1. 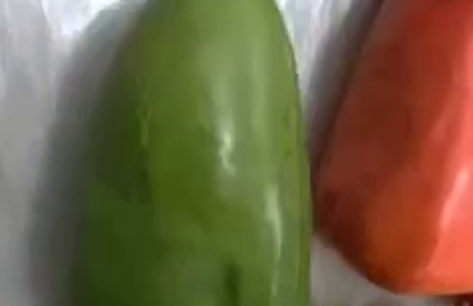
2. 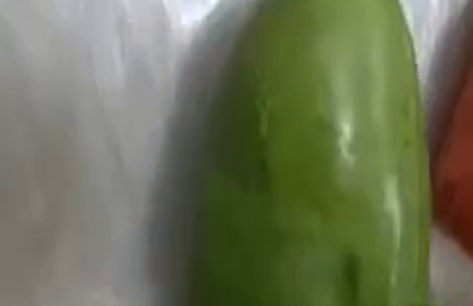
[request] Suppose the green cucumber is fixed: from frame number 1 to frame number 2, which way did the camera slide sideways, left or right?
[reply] left
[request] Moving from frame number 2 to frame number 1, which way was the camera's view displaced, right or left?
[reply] right
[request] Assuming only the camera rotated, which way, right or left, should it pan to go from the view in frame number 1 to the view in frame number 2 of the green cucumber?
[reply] left
